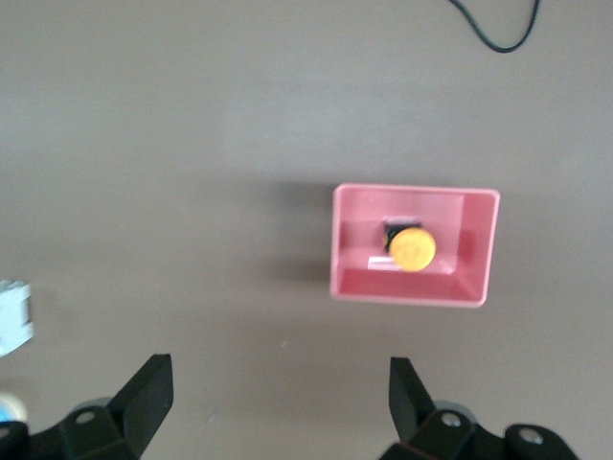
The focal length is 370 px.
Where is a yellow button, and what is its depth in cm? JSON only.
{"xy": [414, 246], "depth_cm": 33.1}
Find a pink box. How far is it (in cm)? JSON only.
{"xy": [458, 216], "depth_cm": 40.2}
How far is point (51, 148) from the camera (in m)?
0.43
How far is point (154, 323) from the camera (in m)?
0.46
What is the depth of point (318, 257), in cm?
42.6
